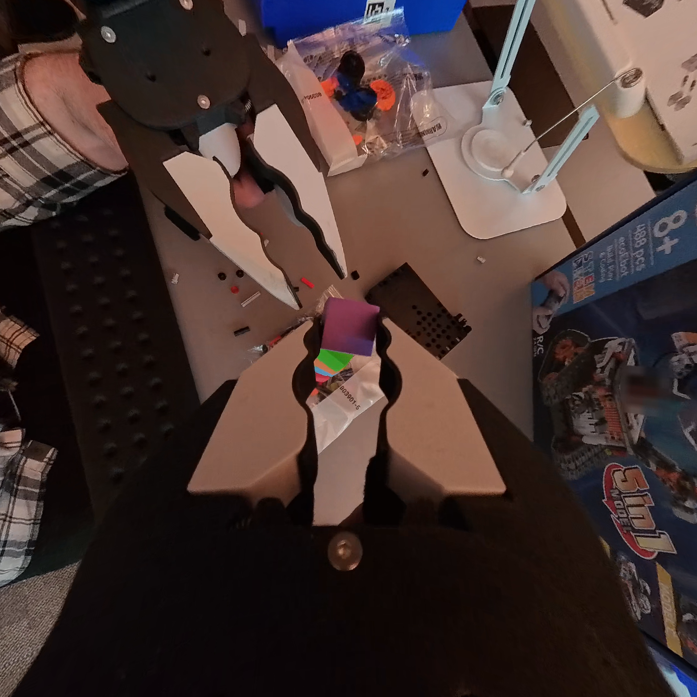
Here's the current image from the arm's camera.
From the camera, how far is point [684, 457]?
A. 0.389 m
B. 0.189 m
B
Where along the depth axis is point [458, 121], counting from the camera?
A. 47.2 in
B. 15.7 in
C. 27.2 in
B
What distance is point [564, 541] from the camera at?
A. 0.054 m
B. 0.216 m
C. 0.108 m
A
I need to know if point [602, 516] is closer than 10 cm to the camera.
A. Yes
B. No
B
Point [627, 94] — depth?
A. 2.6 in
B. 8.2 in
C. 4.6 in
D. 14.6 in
B
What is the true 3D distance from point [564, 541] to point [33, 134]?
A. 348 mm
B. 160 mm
A
